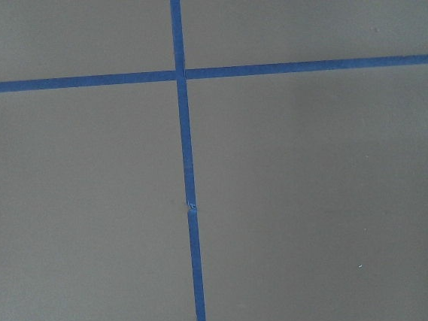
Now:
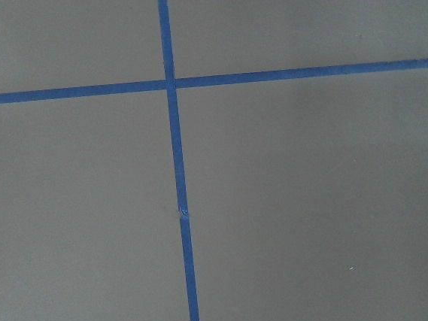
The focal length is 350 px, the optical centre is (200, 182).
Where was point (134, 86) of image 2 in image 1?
[143, 77]
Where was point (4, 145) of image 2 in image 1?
[10, 134]
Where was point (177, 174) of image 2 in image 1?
[186, 167]
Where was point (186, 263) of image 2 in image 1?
[193, 258]
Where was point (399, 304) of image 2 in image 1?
[408, 303]
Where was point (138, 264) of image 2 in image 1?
[144, 258]
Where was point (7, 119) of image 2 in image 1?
[13, 107]
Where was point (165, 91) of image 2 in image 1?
[175, 82]
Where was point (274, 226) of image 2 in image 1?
[283, 222]
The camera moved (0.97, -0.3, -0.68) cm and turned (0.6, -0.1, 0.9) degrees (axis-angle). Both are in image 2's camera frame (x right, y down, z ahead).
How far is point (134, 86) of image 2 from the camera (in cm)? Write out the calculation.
Match in image 1: (143, 77)
Lens distortion: small
Corrected for the turn = (143, 77) rotated by (-0.6, 0.1, -0.9) degrees = (142, 82)
Disparity in x = 142 − 134 = 8 px, too small to triangulate
Depth ≈ 35.5 cm
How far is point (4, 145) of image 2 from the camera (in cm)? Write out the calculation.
Match in image 1: (10, 134)
Lens distortion: small
Corrected for the turn = (10, 134) rotated by (-0.6, 0.1, -0.9) degrees = (10, 141)
Disparity in x = 10 − 4 = 6 px, too small to triangulate
Depth ≈ 35.0 cm
